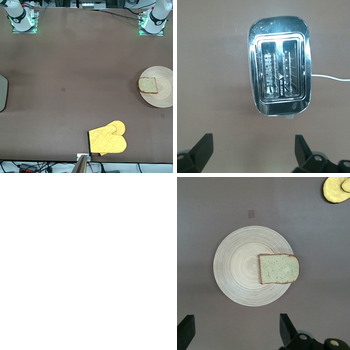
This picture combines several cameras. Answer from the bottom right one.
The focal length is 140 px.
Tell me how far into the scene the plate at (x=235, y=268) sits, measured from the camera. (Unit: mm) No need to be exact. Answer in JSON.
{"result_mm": 557}
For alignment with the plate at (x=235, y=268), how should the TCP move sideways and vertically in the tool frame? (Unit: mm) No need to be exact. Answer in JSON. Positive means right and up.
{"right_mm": -37, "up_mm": 6}
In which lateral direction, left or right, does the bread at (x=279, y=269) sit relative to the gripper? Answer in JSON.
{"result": "right"}
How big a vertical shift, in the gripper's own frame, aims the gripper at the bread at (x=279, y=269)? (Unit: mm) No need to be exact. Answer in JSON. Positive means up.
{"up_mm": 8}
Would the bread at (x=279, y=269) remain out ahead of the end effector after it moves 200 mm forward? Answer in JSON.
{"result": true}
